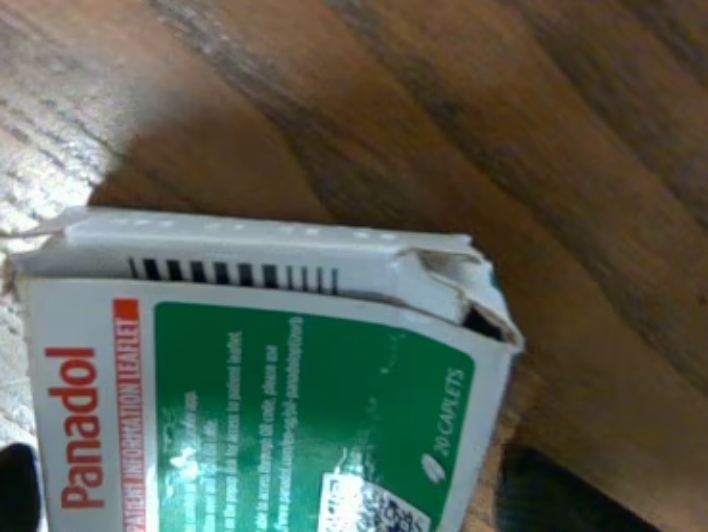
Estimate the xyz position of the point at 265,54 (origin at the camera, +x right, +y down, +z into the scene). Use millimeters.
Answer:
(-11, -26, 76)

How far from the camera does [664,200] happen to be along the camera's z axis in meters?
0.09

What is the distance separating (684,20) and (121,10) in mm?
66

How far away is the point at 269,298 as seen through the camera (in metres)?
0.06

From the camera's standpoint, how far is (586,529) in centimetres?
7.5

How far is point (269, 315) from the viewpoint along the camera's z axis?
0.06 m

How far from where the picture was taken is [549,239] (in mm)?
86

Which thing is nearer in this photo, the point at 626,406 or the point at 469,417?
the point at 469,417

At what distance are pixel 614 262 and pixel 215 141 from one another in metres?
0.06

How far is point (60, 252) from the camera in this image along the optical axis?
60mm

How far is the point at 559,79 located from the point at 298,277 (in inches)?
1.66

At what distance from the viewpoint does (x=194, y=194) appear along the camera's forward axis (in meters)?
0.08

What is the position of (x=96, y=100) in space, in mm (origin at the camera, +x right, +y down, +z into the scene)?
(-33, -21, 76)

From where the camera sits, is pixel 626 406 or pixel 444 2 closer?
pixel 444 2

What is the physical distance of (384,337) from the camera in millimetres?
63

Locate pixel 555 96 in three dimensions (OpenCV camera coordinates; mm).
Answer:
(24, -21, 80)

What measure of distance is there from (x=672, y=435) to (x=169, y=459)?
7.3cm

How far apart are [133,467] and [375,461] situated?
0.03m

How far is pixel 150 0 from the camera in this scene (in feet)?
0.24

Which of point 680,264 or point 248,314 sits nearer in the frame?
point 248,314
